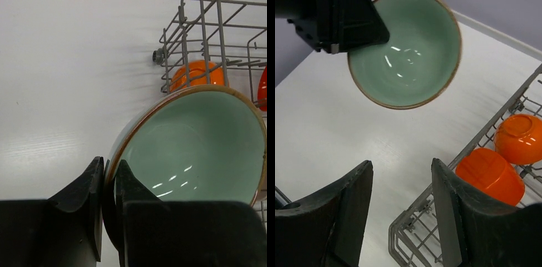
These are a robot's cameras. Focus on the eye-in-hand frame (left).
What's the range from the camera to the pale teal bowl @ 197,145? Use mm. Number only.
172
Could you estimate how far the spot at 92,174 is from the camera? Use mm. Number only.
105
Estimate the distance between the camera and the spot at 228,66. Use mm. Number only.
535
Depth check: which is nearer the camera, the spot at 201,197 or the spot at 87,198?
spot at 87,198
